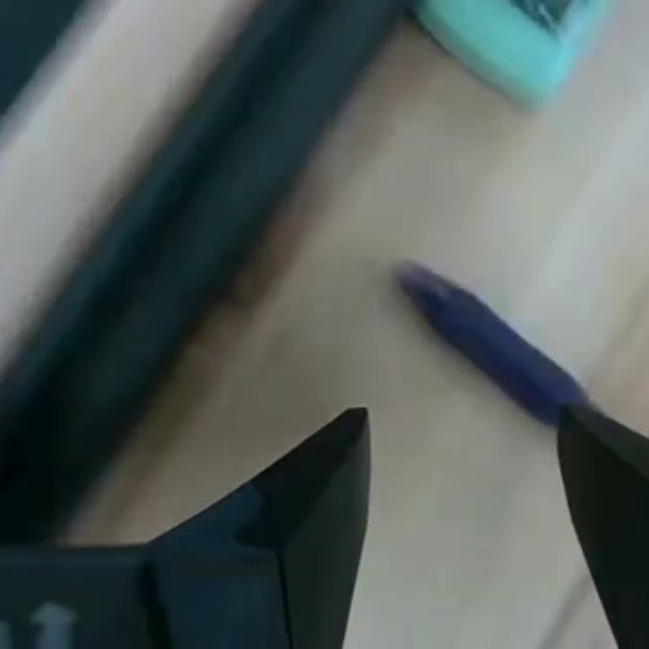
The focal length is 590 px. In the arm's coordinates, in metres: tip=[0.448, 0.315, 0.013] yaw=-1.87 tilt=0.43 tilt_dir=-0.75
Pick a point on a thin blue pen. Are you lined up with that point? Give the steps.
Thin blue pen: at (496, 348)
Spot straight below the gripper: (462, 431)
Gap right in the image: about 0.004 m
Gap up in the image: about 0.015 m
Image right, in the arm's axes = (cos(yaw), sin(yaw)) = (cos(-1.87), sin(-1.87)) = (-0.295, -0.956)
Image up, in the arm's axes = (-sin(yaw), cos(yaw)) = (0.956, -0.295)
Move = gap right * image right + gap up * image up = 0.004 * (-0.295, -0.956) + 0.015 * (0.956, -0.295) = (0.013, -0.008) m
Goal = tip + move = (0.448, 0.315) + (0.013, -0.008) = (0.461, 0.307) m
Distance to move = sqrt(0.013^2 + (-0.008)^2) = 0.015 m
Lined up (within 0.02 m)? 0.015 < 0.02, so yes
